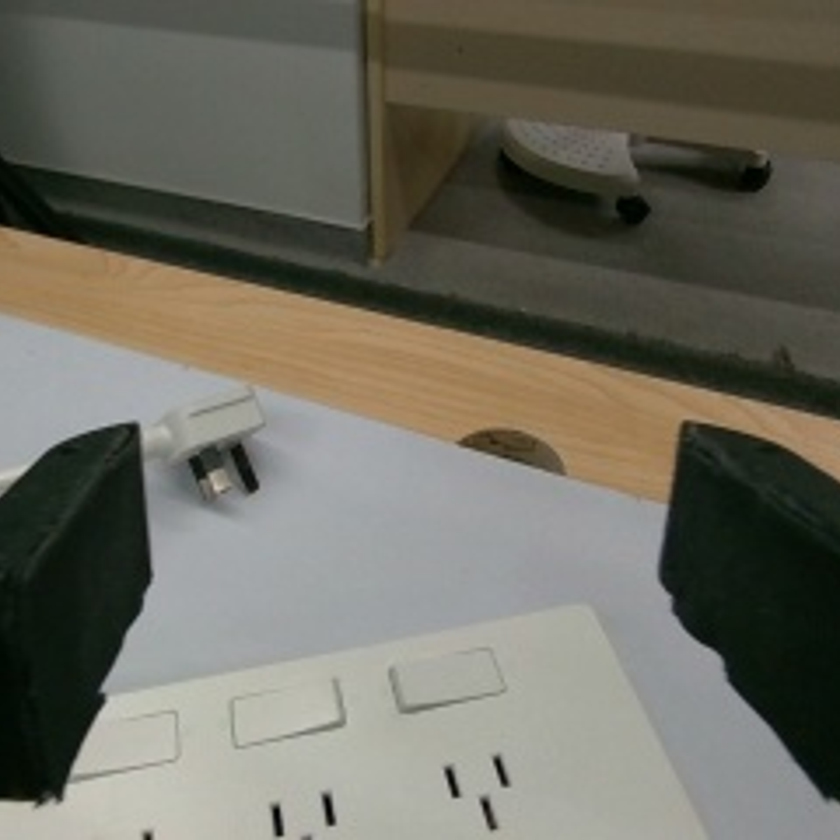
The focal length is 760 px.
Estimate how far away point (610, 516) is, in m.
0.28
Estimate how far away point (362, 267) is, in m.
1.58
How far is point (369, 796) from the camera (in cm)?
18.6
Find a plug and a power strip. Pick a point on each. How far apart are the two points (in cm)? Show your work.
Plug: pixel (201, 432), depth ≈ 27.1 cm
Power strip: pixel (463, 733), depth ≈ 19.6 cm
Offset across the image ≈ 11.2 cm
Depth offset = 27.1 - 19.6 = 7.5 cm
Distance = sqrt(offset across the image^2 + depth offset^2) = sqrt(11.2^2 + 7.5^2) = 13.5 cm
